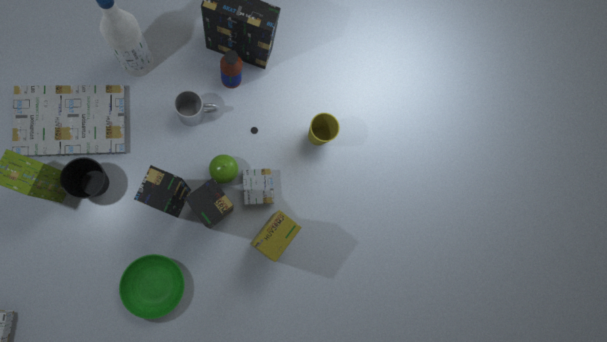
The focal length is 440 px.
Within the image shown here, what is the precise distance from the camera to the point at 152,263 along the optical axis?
101.5 centimetres

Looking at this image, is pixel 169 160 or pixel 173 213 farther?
pixel 169 160

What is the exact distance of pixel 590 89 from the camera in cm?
129.4

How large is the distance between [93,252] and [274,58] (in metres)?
0.65

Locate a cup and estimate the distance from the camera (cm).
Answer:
(84, 178), 102.6 cm

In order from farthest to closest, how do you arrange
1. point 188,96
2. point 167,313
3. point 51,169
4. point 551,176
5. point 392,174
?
point 551,176, point 392,174, point 188,96, point 167,313, point 51,169

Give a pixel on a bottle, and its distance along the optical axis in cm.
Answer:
(125, 39), 90.1 cm

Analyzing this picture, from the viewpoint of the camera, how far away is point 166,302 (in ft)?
3.30

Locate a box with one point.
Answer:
[210,203]

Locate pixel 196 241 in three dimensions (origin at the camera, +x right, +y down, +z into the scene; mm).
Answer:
(-255, 169, 1049)

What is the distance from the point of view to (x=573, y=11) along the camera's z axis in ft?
4.36

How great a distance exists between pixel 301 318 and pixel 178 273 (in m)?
0.31

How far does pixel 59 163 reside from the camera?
102.7 cm

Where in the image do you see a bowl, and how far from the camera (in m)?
[152, 286], 1.013 m

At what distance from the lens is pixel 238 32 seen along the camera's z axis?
0.99 meters

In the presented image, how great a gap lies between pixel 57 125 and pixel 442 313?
103.9cm

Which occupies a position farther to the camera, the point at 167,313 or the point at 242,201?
the point at 242,201

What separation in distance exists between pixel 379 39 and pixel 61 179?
2.832 ft

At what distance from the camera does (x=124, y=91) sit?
106.5 cm

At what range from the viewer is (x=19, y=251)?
0.98m

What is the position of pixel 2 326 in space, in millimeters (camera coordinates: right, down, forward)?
(-627, 323, 914)
